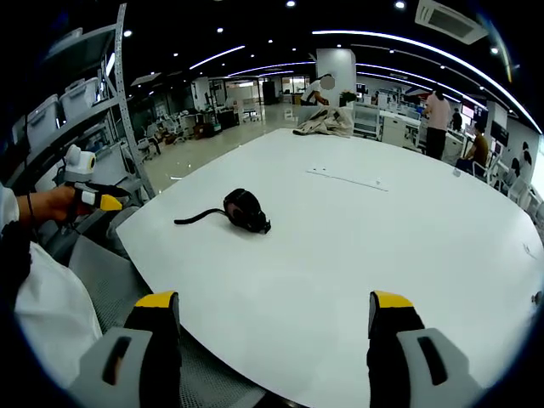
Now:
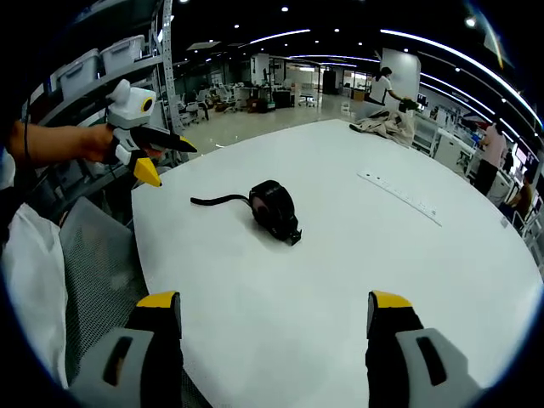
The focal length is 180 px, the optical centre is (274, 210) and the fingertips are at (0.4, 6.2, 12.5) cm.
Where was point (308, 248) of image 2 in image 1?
[280, 237]
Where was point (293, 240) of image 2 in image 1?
[265, 229]
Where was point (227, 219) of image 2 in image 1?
[208, 230]
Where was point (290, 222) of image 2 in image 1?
[259, 216]
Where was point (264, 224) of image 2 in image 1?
[240, 224]
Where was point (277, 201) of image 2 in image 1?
[246, 202]
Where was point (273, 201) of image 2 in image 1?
[243, 202]
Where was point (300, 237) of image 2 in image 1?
[270, 226]
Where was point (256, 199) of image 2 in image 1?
[230, 205]
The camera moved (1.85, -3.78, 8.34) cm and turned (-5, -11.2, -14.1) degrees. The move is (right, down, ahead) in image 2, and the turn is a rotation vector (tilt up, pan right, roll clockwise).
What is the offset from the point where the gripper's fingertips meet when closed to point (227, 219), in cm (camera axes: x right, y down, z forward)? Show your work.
Match in image 1: (208, 230)
Lens distortion: too large to triangulate
Estimated depth ≈ 35.6 cm
Right of the camera ≈ -9.6 cm
Down from the camera ≈ 1.9 cm
From the fingertips = (right, down, depth) - fingertips = (-9.6, 1.9, 35.6) - (0.4, 6.2, 12.5) = (-10.0, -4.3, 23.1) cm
Would the fingertips close on that exact spot? no
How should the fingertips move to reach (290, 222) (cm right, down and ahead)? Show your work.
Match in image 1: (259, 216)
Lens distortion: small
Without the rotation = (259, 216) rotated by (5, 11.2, 14.1) degrees = (295, 201)
Shift in y = 201 - 222 = -21 px
Pixels from centre = 201 - 210 = -9 px
Depth = (focal length · move down - pixels from centre · move ahead) / shift = (180 · (-3.78) - (-9) · 8.34) / (-21) = (-680.4 - (-75.06)) / (-21) = -605.34 / (-21) = 28.8 cm
Right of the camera = (x - centre x) · depth / focal length = (290 - 274) · 28.8 / 180 = 2.6 cm
Down from the camera = (y - centre y) · depth / focal length = (222 - 210) · 28.8 / 180 = 1.9 cm
From the fingertips = (right, down, depth) - fingertips = (2.6, 1.9, 28.8) - (0.4, 6.2, 12.5) = (2.2, -4.3, 16.3) cm
Would the fingertips close on that exact spot? no
